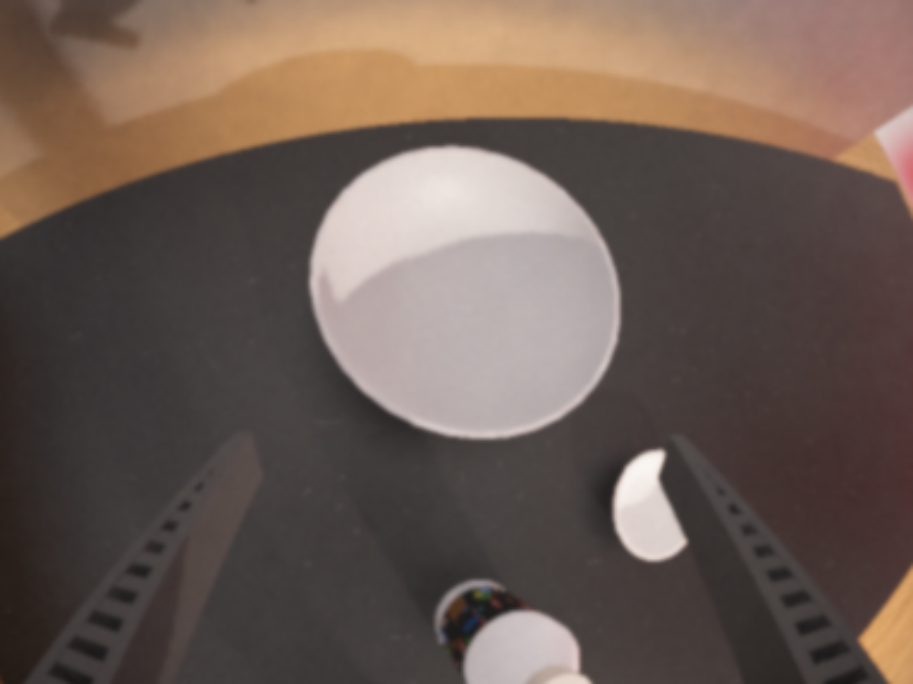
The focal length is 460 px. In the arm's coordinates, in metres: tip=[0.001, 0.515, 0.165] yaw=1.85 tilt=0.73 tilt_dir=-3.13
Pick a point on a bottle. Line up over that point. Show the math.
Bottle: at (515, 656)
Where the gripper would land if it went straight down: (392, 472)
Offset right in the image: about 0.046 m
Offset up in the image: about -0.088 m
Image right, in the arm's axes = (cos(yaw), sin(yaw)) = (cos(1.85), sin(1.85)) = (-0.276, 0.961)
Image up, in the arm's axes = (-sin(yaw), cos(yaw)) = (-0.961, -0.276)
Move = offset right * image right + offset up * image up = 0.046 * (-0.276, 0.961) + (-0.088) * (-0.961, -0.276) = (0.072, 0.068) m
Goal = tip + move = (0.001, 0.515) + (0.072, 0.068) = (0.073, 0.583) m
Distance to move = sqrt(0.072^2 + 0.068^2) = 0.099 m
Already lined up (within 0.02 m)? 0.099 >= 0.02, so no
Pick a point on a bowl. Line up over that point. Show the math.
Bowl: at (464, 292)
Where the gripper would land if it went straight down: (392, 472)
Offset right in the image: about 0.048 m
Offset up in the image: about 0.129 m
Image right, in the arm's axes = (cos(yaw), sin(yaw)) = (cos(1.85), sin(1.85)) = (-0.276, 0.961)
Image up, in the arm's axes = (-sin(yaw), cos(yaw)) = (-0.961, -0.276)
Move = offset right * image right + offset up * image up = 0.048 * (-0.276, 0.961) + 0.129 * (-0.961, -0.276) = (-0.137, 0.011) m
Goal = tip + move = (0.001, 0.515) + (-0.137, 0.011) = (-0.136, 0.526) m
Distance to move = sqrt((-0.137)^2 + 0.011^2) = 0.137 m
Already lined up (within 0.02 m)? 0.137 >= 0.02, so no
